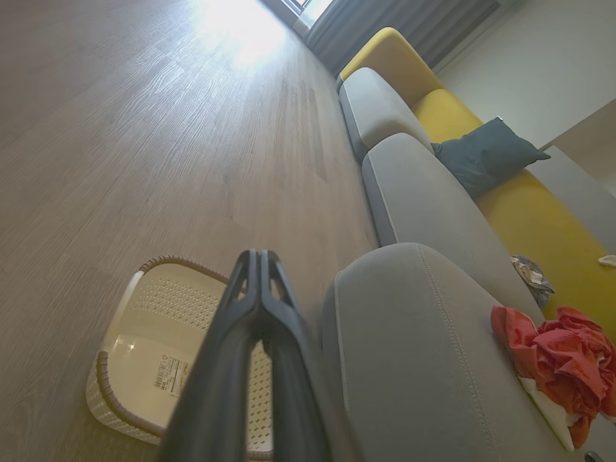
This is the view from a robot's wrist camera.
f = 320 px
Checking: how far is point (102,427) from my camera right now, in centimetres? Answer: I'd say 38.7 cm.
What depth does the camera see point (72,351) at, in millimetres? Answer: Its depth is about 406 mm.
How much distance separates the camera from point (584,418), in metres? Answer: 0.550 m from the camera.
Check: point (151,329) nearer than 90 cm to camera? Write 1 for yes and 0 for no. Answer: 1
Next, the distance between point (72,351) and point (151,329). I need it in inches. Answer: Looks like 4.6 in.
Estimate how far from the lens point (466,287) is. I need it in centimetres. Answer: 67.1 cm.
